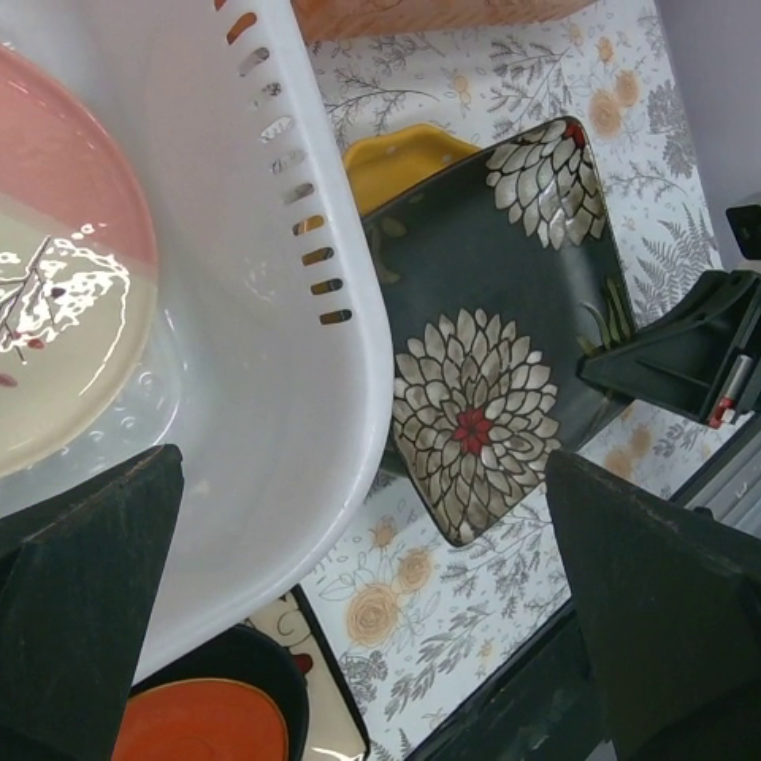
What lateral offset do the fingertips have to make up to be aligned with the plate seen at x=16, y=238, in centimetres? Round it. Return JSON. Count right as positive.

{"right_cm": -17}

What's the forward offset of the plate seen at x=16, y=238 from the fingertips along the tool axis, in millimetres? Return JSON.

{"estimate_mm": 157}

